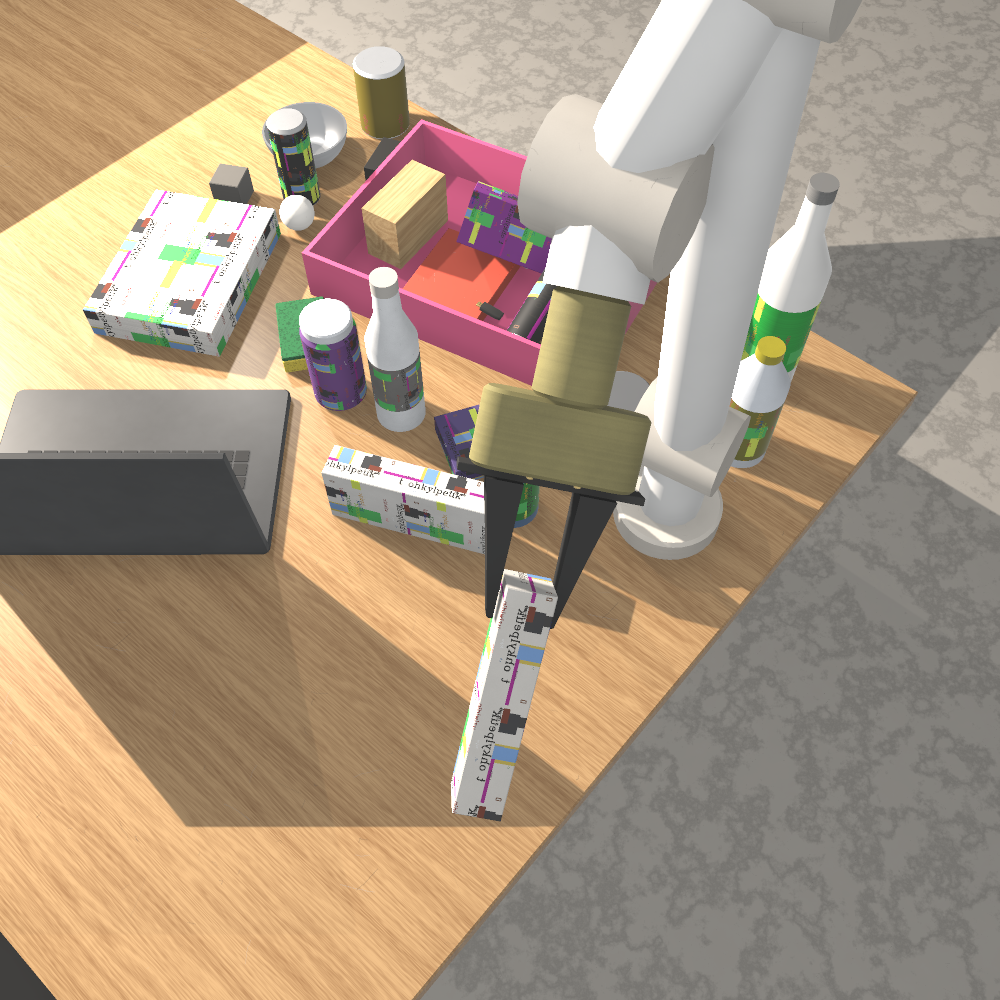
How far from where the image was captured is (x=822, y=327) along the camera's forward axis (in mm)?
2525

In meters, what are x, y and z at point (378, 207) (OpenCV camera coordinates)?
(-0.159, -0.382, 1.343)

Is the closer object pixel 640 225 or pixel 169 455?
pixel 640 225

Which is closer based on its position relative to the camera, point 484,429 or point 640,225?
point 640,225

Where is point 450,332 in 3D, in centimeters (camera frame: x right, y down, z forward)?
(-6.2, -21.0, 128.7)

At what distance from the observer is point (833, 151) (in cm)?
287.7

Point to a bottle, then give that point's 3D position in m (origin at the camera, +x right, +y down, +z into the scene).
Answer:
(795,276), at (0.321, -0.243, 1.117)

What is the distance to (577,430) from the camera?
0.70m

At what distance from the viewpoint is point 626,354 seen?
131.7cm

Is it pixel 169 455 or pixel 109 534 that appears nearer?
pixel 169 455

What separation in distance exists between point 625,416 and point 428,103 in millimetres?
2557

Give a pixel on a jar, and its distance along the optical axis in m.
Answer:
(333,354), 1.174 m

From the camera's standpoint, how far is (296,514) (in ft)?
3.90

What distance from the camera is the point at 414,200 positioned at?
4.429 feet

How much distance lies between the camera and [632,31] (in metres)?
3.18

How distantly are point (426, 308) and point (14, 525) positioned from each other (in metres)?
0.53

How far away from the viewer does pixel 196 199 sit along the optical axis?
1.41 m

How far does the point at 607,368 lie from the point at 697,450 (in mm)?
341

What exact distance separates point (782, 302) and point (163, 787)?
2.726 ft
